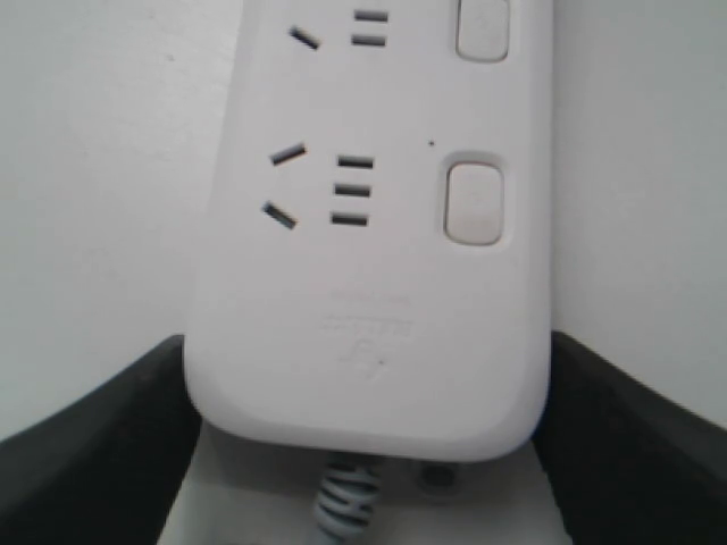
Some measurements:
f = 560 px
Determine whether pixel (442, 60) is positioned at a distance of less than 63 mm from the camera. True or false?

False.

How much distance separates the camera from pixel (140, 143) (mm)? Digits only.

151

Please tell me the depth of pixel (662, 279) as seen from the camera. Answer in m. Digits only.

0.140

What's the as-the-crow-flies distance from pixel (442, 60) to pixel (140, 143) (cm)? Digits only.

8.3

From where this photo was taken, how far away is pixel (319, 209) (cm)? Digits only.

11.6

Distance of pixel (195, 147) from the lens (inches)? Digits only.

5.9

